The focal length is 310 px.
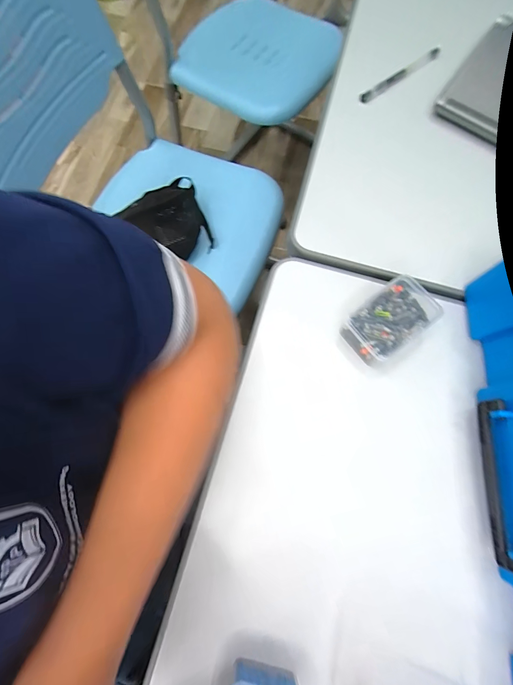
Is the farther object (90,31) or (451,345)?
(90,31)

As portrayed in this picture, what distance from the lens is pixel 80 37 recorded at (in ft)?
1.592

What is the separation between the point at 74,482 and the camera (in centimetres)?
19.4

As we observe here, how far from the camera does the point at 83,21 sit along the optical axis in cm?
47.9

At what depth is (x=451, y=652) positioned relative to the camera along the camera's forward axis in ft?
0.722

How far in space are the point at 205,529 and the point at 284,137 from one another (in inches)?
44.83

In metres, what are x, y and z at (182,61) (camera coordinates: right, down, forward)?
(-0.169, -0.640, 0.710)

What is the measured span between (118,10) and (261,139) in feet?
2.734

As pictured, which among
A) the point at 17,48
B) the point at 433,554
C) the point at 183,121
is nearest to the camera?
the point at 433,554

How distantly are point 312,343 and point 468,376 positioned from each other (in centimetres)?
14.6

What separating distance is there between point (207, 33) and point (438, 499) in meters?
0.956

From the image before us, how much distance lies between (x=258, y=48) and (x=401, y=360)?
874 millimetres

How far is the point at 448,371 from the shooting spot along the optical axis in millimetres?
287

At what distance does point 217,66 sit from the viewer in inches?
28.85

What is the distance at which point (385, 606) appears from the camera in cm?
23.4

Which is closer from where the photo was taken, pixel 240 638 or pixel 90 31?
pixel 240 638

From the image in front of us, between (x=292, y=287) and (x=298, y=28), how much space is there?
81.7 cm

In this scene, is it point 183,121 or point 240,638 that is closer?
point 240,638

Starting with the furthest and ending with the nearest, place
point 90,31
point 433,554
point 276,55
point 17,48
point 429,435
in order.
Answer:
point 276,55, point 90,31, point 17,48, point 429,435, point 433,554

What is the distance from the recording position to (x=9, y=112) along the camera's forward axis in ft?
1.550

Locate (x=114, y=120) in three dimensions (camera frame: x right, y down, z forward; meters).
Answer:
(-0.512, -0.802, 1.125)

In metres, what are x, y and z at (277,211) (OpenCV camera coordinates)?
(0.043, -0.272, 0.646)

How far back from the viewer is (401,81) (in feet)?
1.209
